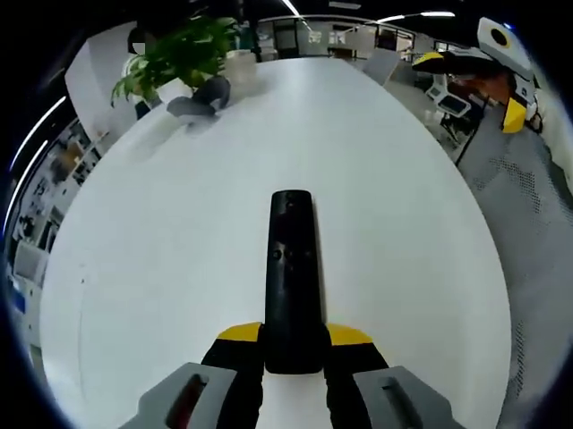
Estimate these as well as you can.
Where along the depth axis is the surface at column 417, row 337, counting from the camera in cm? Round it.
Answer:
Around 11 cm
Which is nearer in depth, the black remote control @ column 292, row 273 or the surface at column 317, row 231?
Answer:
The black remote control @ column 292, row 273
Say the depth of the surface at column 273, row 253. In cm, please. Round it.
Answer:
Around 14 cm
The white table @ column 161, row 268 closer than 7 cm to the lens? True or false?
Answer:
False
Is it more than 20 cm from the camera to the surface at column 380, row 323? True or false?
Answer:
False
